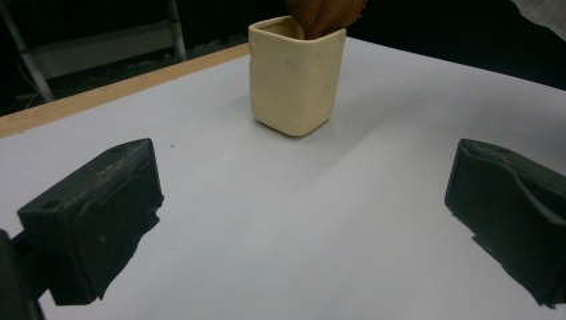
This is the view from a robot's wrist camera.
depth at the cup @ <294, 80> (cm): 28.5
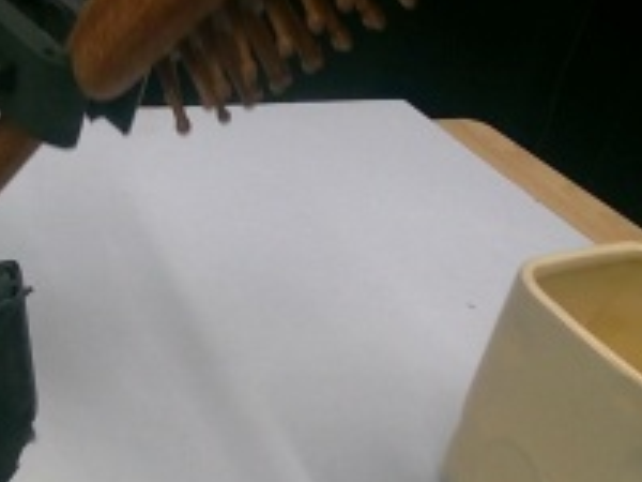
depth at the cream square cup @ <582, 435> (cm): 22.0
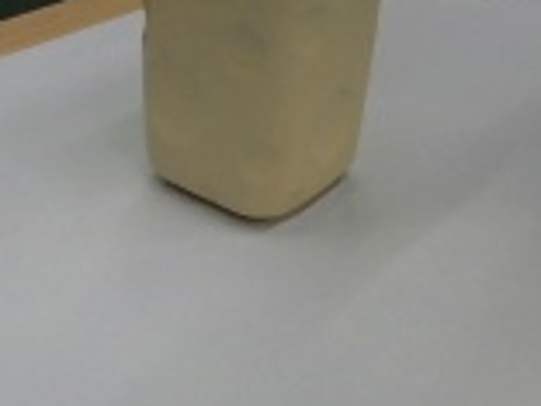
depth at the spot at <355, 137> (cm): 36.0
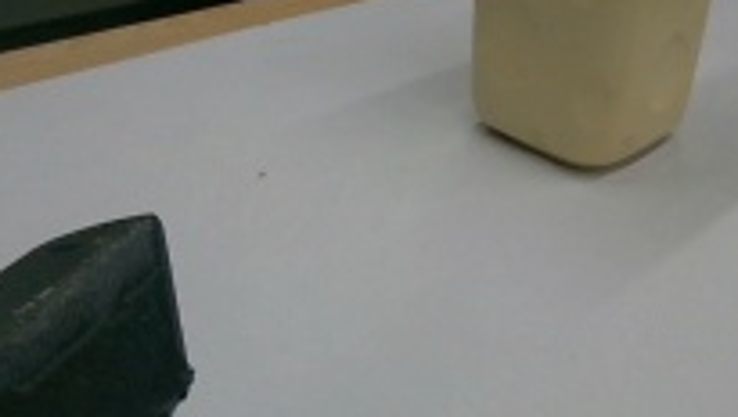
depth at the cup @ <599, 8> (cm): 28.9
